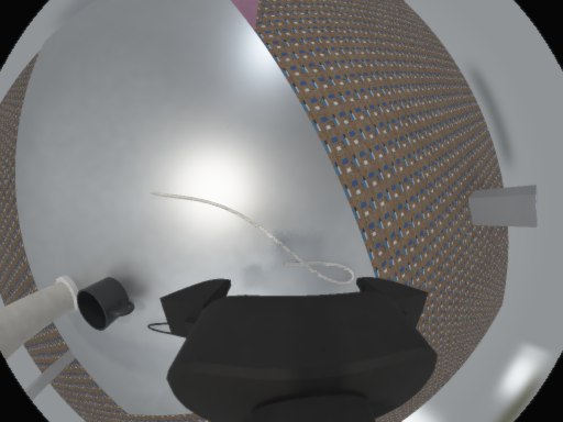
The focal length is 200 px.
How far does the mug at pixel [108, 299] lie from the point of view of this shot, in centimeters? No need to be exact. 21 centimeters
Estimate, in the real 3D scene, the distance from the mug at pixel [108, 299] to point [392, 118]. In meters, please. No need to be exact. 1.94 meters
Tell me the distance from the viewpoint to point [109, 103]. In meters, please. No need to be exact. 0.26 meters
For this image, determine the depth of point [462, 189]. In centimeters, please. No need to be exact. 156 centimeters
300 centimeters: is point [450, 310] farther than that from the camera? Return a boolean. false
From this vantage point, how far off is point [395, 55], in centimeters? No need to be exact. 143 centimeters
